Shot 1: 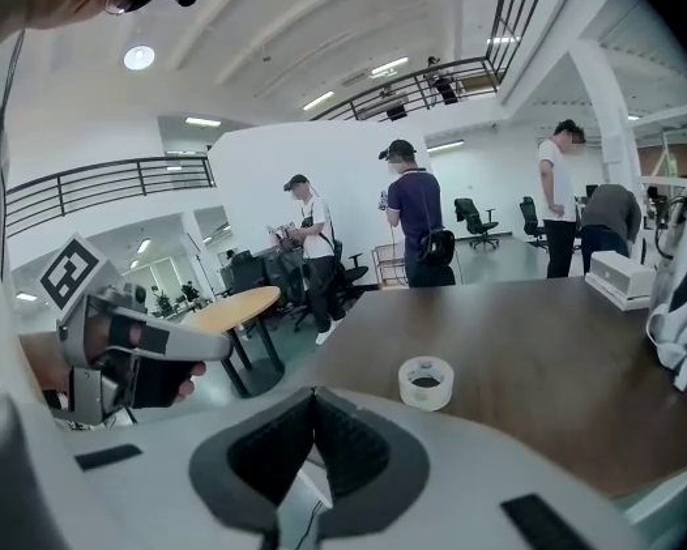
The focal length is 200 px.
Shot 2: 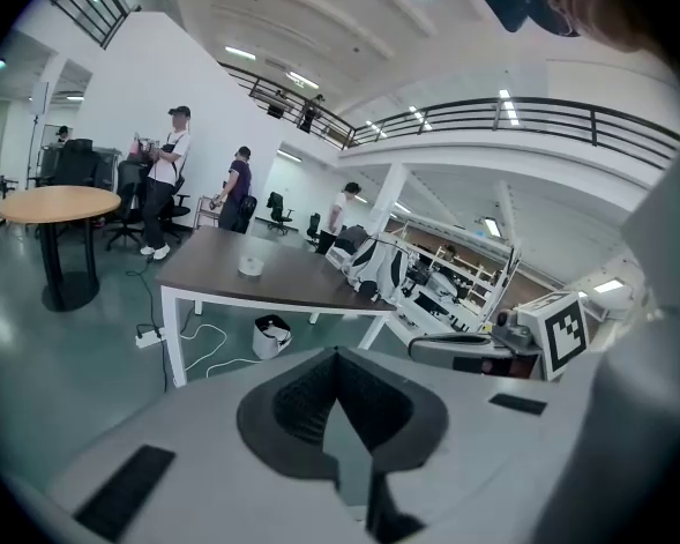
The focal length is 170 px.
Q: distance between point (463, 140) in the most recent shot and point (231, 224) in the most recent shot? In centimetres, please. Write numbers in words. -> three hundred eleven centimetres
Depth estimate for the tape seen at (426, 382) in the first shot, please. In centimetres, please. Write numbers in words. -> forty-one centimetres
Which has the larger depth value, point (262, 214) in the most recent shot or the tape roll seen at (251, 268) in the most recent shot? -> point (262, 214) in the most recent shot
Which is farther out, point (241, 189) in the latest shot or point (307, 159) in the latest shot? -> point (307, 159) in the latest shot
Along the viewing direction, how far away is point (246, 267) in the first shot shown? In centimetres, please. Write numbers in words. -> two hundred ninety-seven centimetres
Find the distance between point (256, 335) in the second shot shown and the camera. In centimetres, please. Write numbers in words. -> one hundred fourteen centimetres
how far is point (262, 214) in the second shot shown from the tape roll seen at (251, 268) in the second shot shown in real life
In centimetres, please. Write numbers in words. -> five hundred fifty-four centimetres
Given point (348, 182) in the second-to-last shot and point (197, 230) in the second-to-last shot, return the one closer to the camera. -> point (348, 182) in the second-to-last shot
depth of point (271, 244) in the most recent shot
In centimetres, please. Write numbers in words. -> one hundred twenty-nine centimetres
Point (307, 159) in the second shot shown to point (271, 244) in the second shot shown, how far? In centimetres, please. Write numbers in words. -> five hundred forty-two centimetres
